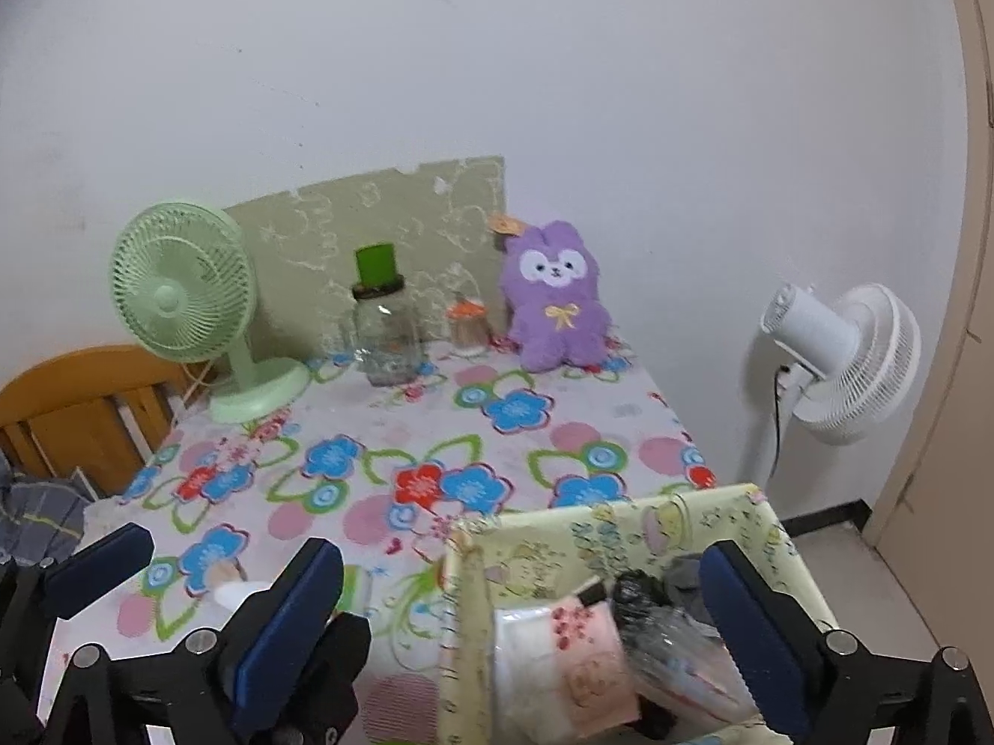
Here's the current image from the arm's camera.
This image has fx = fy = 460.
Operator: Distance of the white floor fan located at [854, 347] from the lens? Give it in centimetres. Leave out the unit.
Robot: 58.7
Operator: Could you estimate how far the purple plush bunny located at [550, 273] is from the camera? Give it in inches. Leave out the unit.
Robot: 23.7
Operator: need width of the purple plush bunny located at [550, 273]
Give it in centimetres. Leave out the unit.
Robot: 12.2
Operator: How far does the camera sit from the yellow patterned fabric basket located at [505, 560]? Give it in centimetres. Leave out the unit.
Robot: 27.6
